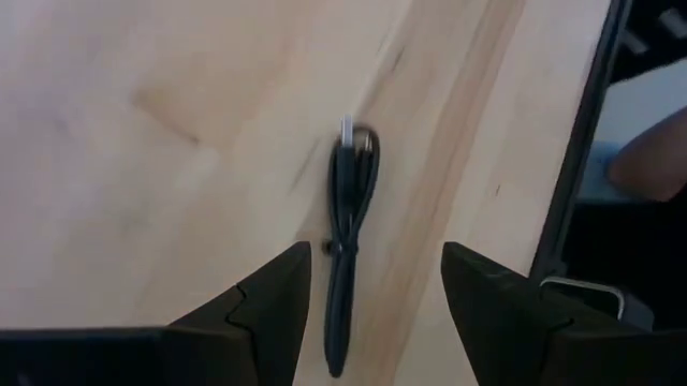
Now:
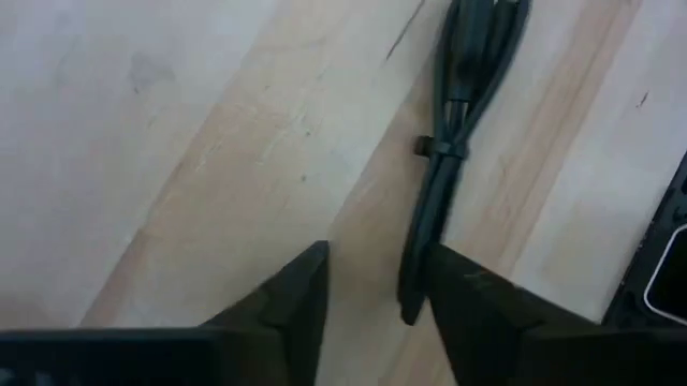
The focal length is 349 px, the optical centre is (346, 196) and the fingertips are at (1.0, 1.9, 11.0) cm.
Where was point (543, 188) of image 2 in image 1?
[425, 265]
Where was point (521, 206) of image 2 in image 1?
[410, 278]
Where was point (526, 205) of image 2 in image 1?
[414, 277]
